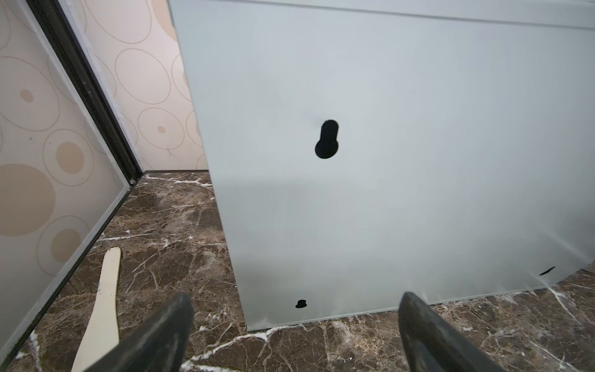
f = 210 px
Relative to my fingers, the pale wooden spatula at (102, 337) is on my left.
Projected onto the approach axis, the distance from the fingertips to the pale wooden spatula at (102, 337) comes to 10.7 cm.
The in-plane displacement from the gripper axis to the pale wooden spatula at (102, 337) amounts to 25.9 cm left and 21.0 cm down.
